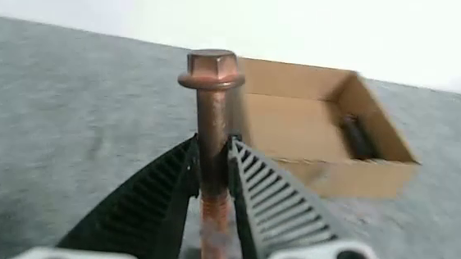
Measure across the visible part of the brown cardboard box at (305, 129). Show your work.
True span ≈ 15.5 cm
Edges: (235, 121), (402, 141)
Span in pixels = √((402 - 235)² + (141 - 121)²) = 168 px
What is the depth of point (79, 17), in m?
0.484
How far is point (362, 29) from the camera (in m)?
0.488
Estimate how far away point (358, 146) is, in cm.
37.9
